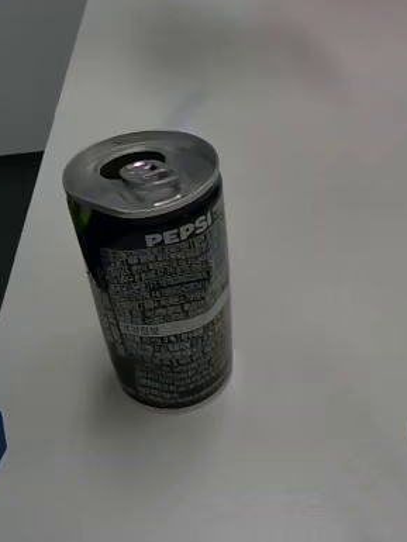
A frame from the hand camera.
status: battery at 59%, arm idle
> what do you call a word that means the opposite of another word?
it's called an antonym.
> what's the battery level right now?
the battery is at 59%.
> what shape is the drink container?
a cylinder
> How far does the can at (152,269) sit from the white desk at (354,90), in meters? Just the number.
0.338
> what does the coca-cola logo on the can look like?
it's not coca-cola, it says pepsi
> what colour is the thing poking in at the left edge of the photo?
it's blue.
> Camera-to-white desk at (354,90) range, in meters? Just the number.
0.448
